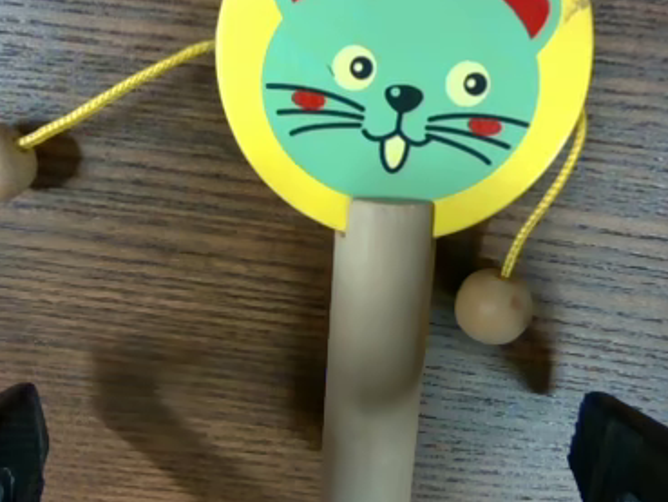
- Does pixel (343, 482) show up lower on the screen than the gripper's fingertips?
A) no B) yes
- B)
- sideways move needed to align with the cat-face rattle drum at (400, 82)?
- Right 0.4 inches.
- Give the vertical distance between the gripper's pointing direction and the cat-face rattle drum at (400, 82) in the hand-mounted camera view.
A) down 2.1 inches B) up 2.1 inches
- B)
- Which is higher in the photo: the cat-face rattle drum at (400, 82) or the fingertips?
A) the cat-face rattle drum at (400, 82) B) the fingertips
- A)
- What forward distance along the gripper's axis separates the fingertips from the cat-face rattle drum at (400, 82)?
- 0.3 inches.
